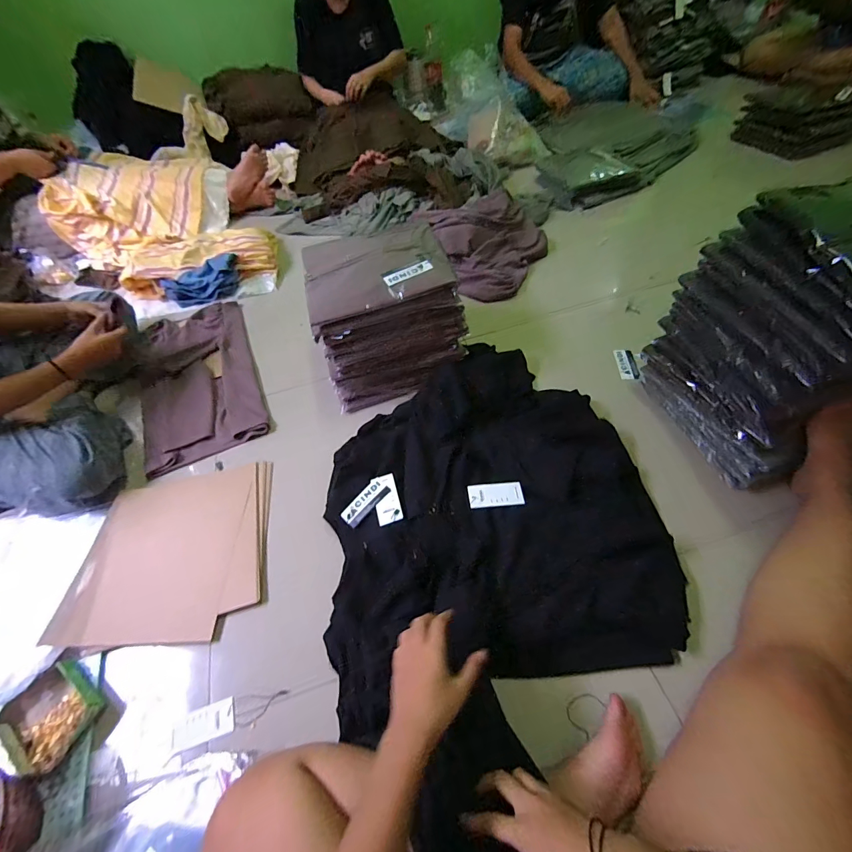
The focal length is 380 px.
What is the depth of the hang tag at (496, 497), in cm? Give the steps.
Edge pixels: (468, 498), (523, 493)
Actual size: about 9.4 cm
Size in pixels = sqrt((523 - 468)^2 + (498 - 493)^2) = 55 px
Distance = focal length * actual size / size in pixels = 380 * 9.4 / 55 = 64.9 cm
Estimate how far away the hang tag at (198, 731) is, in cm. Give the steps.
Edge pixels: (170, 740), (234, 713)
Actual size: about 9.4 cm
Size in pixels = sqrt((234 - 170)^2 + (740 - 713)^2) = 69 px
Distance = focal length * actual size / size in pixels = 380 * 9.4 / 69 = 51.8 cm
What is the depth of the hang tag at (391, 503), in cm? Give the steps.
Edge pixels: (379, 477), (392, 523)
Actual size: about 8.2 cm
Size in pixels = sqrt((392 - 379)^2 + (523 - 477)^2) = 48 px
Distance = focal length * actual size / size in pixels = 380 * 8.2 / 48 = 64.9 cm
